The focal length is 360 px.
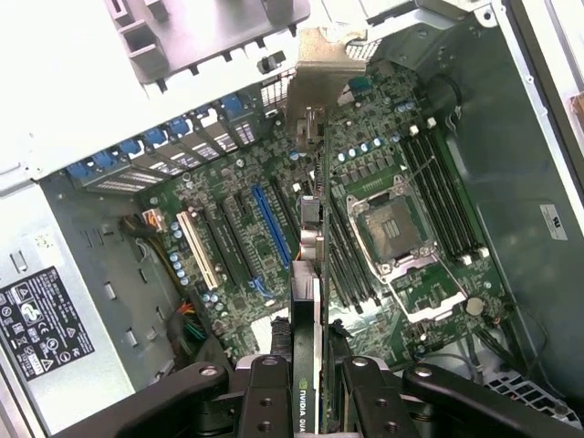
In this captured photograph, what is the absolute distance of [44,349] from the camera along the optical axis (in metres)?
0.239

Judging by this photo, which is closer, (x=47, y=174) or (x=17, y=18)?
(x=47, y=174)

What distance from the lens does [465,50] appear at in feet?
0.941

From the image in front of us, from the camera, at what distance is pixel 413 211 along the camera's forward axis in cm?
38.5

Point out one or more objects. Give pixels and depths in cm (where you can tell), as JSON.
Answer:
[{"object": "GPU", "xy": [308, 301]}, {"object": "motherboard", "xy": [227, 196], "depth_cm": 38.3}, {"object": "processor socket", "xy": [392, 228], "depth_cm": 38.5}]

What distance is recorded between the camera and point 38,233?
236 millimetres

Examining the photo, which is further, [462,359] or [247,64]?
[462,359]

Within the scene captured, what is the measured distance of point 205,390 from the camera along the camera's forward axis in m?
0.093

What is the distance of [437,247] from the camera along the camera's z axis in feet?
1.265

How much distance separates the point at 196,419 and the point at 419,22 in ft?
0.891

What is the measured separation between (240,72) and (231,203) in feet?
0.566

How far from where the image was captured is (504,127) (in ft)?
0.922

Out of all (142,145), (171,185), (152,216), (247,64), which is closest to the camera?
(247,64)

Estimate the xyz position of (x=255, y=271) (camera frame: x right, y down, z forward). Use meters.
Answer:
(-0.038, 0.051, 0.384)

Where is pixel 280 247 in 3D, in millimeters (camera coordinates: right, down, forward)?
(-11, 26, 376)

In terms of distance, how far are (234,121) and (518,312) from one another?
354 mm

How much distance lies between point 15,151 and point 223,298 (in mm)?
223

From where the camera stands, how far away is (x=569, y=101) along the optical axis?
23.5 centimetres
